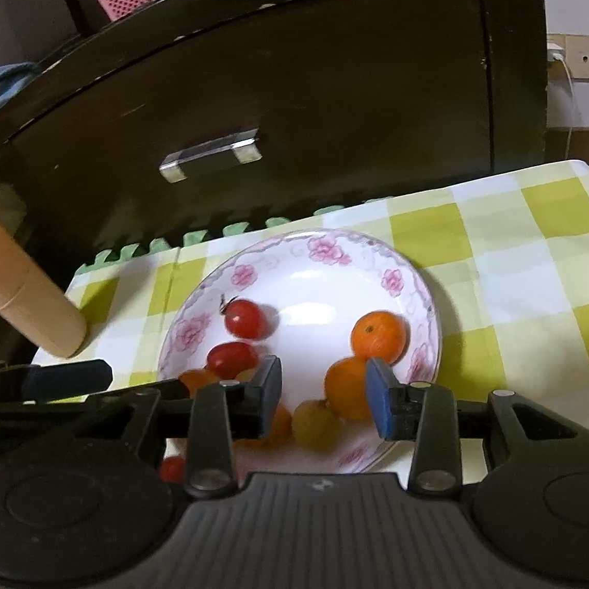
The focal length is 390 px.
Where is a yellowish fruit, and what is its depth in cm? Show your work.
Location: (315, 425)
Edge pixels: (291, 426), (342, 426)
Span in pixels = 342 - 291 = 51 px
Physical span: about 2.7 cm
Distance = focal length * physical span / span in pixels = 390 * 2.7 / 51 = 20.6 cm
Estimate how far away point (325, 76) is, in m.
0.248
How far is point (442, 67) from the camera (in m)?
0.233
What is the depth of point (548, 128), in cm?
62.1
